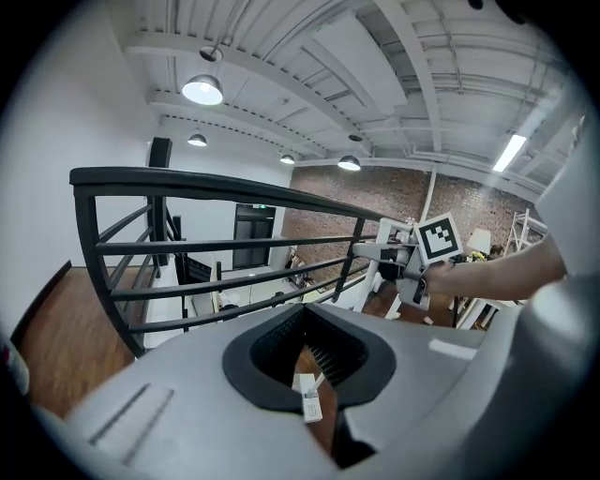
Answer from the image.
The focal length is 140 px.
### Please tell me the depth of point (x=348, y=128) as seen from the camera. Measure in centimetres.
272.5 cm.

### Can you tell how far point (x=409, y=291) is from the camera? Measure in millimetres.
Around 209 mm.

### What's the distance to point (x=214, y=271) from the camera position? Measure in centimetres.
368.4 cm.

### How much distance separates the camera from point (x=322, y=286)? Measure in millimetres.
991 mm from the camera.

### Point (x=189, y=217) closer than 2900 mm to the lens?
no

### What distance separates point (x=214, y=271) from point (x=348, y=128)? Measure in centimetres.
Straight line: 512.7 cm.

